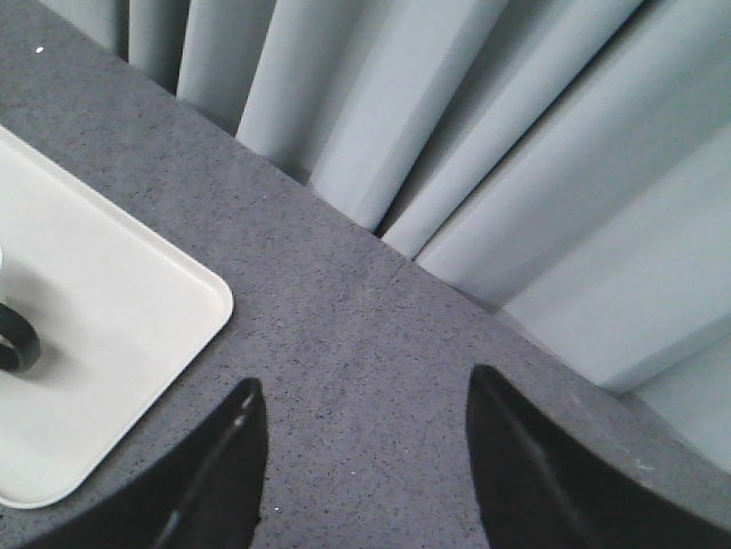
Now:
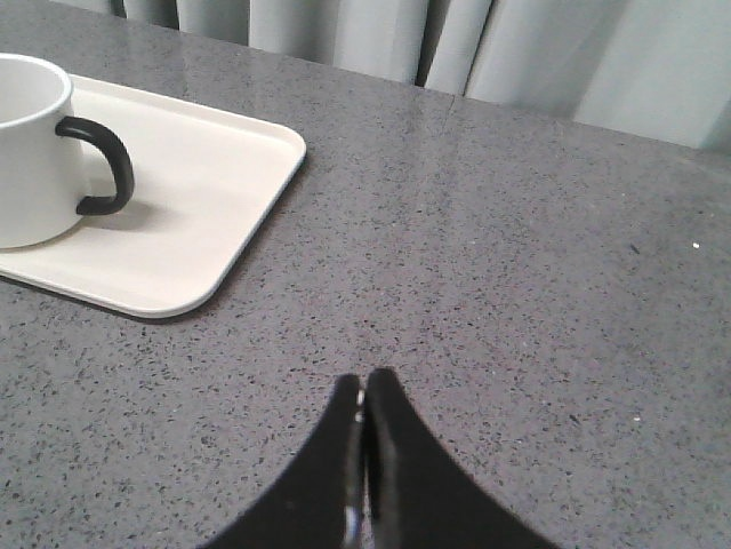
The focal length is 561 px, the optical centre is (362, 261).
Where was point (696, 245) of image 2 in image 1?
hidden
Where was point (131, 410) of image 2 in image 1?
out of view
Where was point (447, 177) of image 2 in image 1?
[353, 371]
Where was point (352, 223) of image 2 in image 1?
hidden
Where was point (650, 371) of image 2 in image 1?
out of view
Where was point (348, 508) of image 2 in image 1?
on the gripper
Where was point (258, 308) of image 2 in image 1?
hidden
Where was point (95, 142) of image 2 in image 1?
[7, 334]
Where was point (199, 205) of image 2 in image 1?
[106, 359]
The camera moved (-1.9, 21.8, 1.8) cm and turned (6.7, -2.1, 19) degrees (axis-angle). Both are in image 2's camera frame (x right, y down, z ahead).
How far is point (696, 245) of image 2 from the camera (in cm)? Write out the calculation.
Same point in image 1: hidden, so can't triangulate
Depth ≈ 43.5 cm
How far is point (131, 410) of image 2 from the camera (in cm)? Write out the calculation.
Same point in image 1: out of view, so can't triangulate
Depth ≈ 27.9 cm
